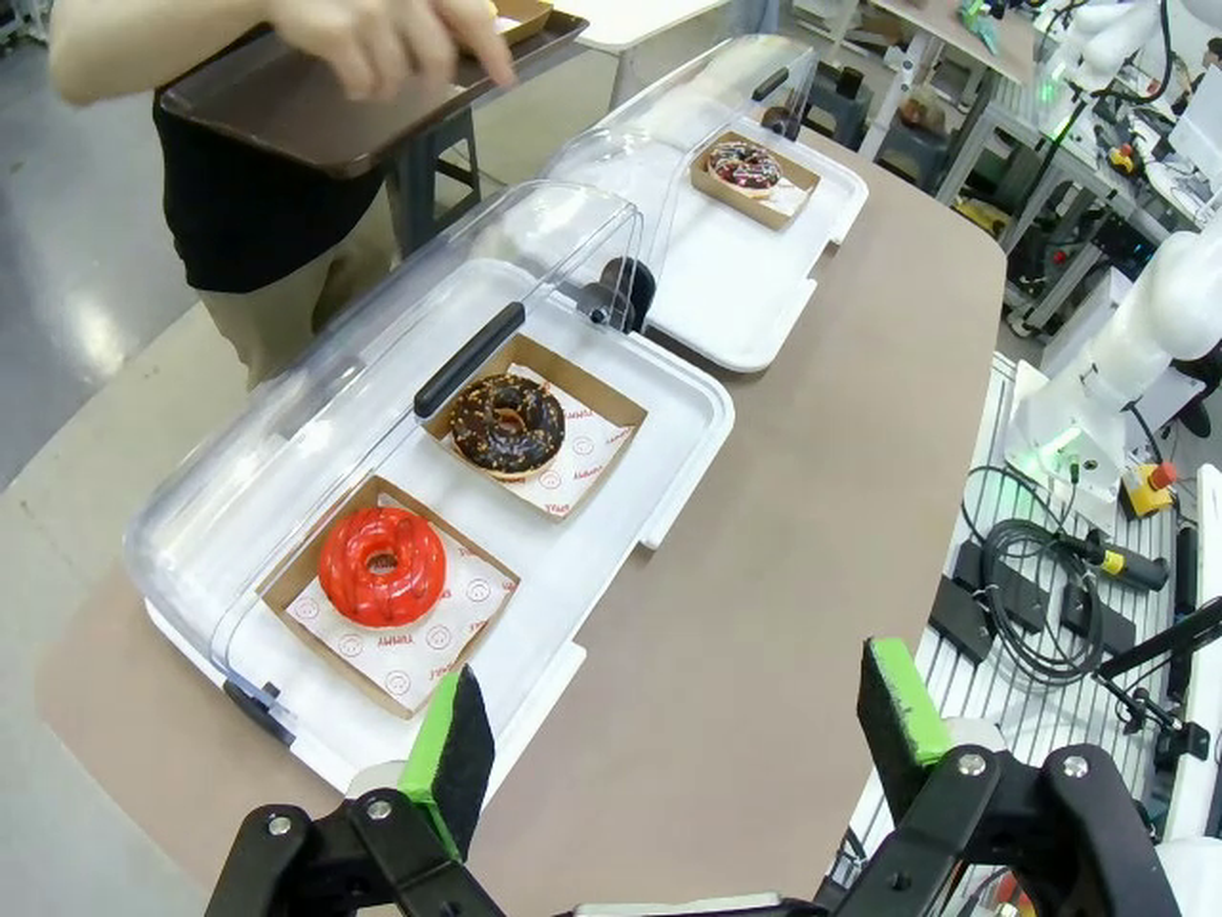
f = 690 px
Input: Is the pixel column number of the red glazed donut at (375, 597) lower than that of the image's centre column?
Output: yes
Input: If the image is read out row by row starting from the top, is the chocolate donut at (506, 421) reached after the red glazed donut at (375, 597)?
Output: no
